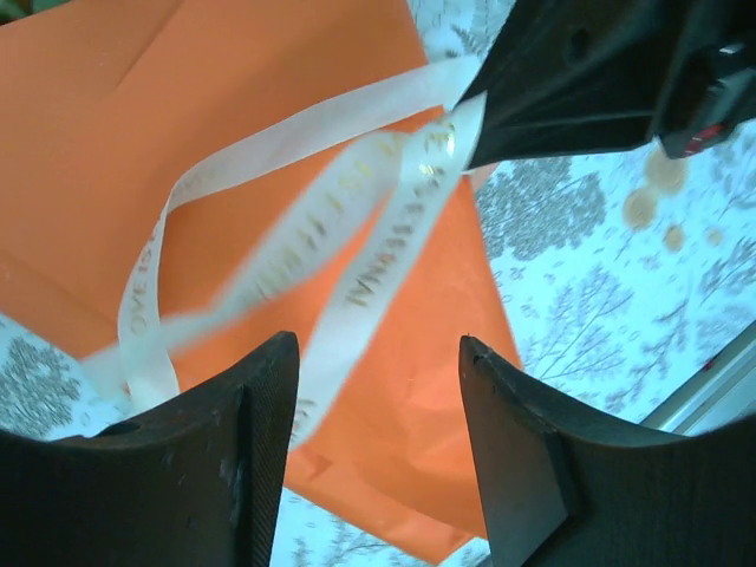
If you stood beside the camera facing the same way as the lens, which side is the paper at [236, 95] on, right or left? left
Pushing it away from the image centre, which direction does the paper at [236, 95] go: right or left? left
